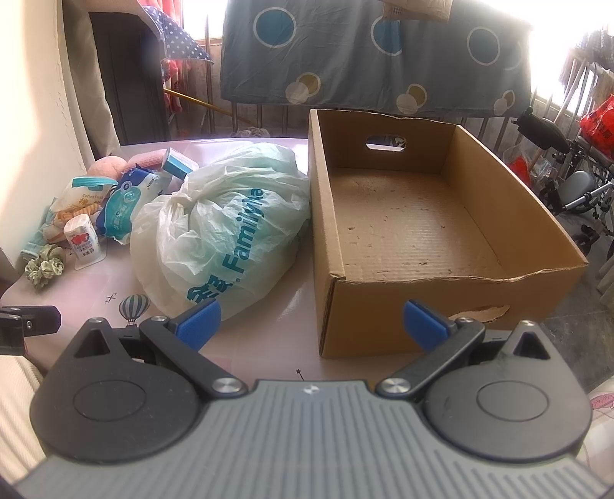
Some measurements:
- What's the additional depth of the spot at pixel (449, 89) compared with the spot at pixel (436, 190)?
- Looks like 77.0 cm.
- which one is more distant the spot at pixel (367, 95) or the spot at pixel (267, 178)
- The spot at pixel (367, 95), by depth.
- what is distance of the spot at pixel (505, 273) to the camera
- The spot at pixel (505, 273) sits about 36.8 cm away.
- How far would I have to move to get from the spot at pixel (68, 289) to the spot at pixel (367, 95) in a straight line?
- Straight line: 149.8 cm.
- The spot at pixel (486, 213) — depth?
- Maybe 42.6 cm.
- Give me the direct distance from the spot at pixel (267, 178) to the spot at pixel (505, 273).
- Looks like 37.8 cm.
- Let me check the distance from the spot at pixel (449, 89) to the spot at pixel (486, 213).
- Approximately 123.1 cm.
